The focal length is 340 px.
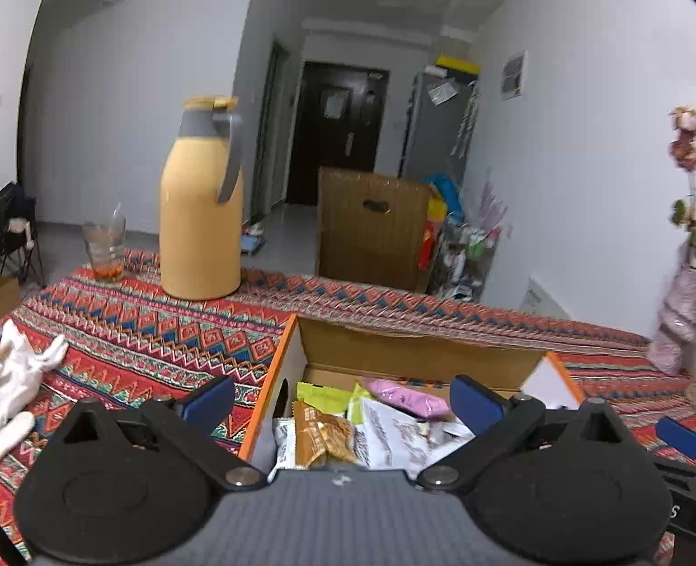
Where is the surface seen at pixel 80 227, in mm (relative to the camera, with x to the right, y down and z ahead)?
(-2787, -605, 2675)

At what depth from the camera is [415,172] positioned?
2.827m

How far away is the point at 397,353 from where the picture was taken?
0.382 metres

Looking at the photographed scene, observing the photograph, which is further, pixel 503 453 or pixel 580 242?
pixel 580 242

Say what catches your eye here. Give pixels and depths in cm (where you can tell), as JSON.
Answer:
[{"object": "box", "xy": [416, 354], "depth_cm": 38.3}, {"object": "white printed packet", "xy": [394, 438], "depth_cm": 24.1}, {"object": "tall yellow flask", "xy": [202, 205], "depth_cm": 43.9}, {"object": "glass", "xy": [105, 248]}, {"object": "tabletop", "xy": [168, 327], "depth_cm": 41.2}, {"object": "white glove", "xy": [14, 377]}]

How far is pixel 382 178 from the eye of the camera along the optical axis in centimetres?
112.1

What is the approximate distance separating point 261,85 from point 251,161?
790 mm

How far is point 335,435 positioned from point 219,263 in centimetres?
36.4

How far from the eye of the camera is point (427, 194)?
3.747 feet

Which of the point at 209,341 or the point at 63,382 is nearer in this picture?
the point at 63,382

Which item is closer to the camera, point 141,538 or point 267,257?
point 141,538

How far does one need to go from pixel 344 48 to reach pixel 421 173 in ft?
8.270

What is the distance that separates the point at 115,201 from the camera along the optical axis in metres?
2.541

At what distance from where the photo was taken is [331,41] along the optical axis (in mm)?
3747

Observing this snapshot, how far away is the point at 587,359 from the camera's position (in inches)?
19.76

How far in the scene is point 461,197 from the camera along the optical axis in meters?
2.767

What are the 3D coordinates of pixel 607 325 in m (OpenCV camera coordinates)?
(0.878, 0.135, 0.889)

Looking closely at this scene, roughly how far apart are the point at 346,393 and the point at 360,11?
4428 mm
